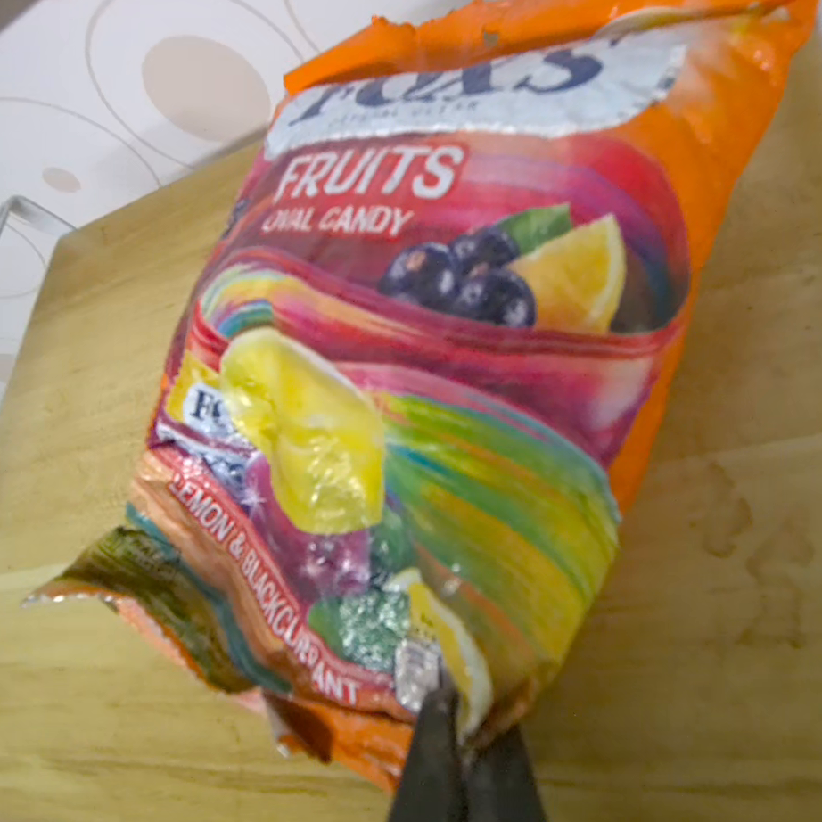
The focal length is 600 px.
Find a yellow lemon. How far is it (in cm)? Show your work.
Location: (571, 272)
Edge pixels: (558, 236), (602, 332)
Apparent size = √((602 - 558)² + (332 - 236)²) = 106 px
Actual size ≈ 1.6 cm
Distance from the camera = focal length · actual size / apparent size = 600 · 1.6 / 106 = 9.1 cm
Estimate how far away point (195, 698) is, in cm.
13.6
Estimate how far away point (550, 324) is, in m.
0.088
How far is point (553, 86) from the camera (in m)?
0.104
